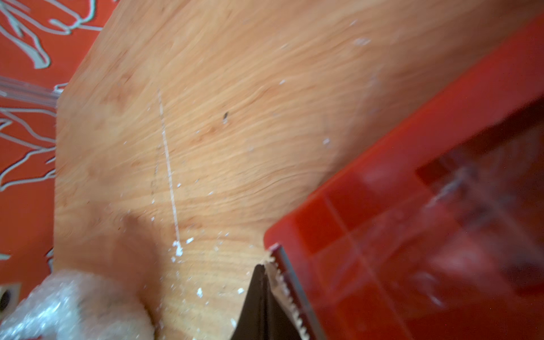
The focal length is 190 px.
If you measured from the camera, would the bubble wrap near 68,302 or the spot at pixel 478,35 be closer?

The spot at pixel 478,35.

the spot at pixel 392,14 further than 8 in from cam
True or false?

False

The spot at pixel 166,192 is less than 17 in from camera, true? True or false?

True

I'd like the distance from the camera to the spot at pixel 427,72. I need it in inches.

3 in from the camera.

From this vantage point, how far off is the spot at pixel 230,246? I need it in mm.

It's roughly 154 mm from the lens.

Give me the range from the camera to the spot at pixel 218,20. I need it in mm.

It's about 177 mm away.

